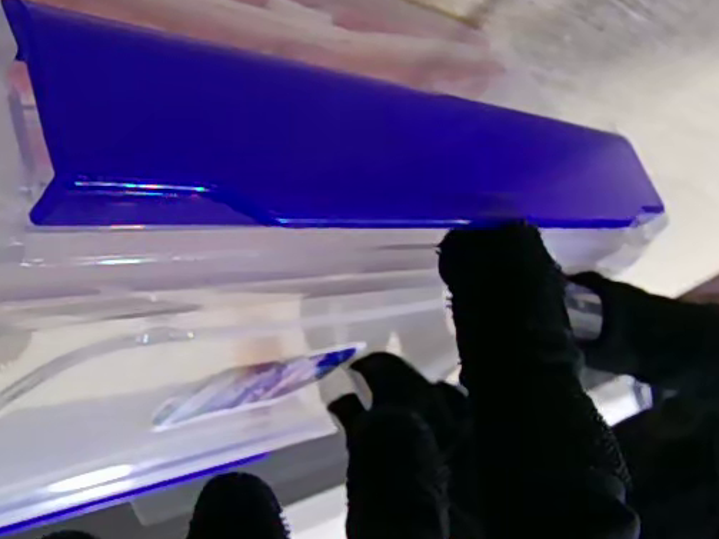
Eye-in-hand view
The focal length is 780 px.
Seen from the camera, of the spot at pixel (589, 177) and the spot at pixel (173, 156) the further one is the spot at pixel (589, 177).
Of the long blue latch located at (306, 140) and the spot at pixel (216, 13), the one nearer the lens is the long blue latch located at (306, 140).
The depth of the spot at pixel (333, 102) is 127 millimetres.
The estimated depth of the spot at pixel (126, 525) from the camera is 575 millimetres.
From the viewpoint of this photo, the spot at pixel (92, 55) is 101 millimetres away.
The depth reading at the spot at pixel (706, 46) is 287 millimetres.
